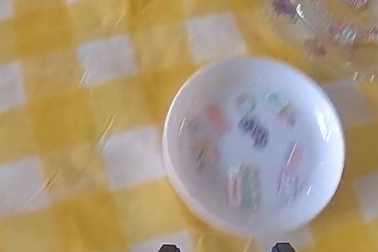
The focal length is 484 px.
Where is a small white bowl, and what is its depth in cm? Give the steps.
Location: (254, 143)
Opposite edges: (165, 119), (341, 175)
Apparent size = √((341 − 165)² + (175 − 119)²) = 185 px
True size ≈ 10.1 cm
Distance from the camera = focal length × true size ÷ apparent size = 484 × 10.1 ÷ 185 = 26.4 cm
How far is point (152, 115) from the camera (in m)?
0.26
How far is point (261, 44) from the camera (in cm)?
29.0
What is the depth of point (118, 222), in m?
0.24
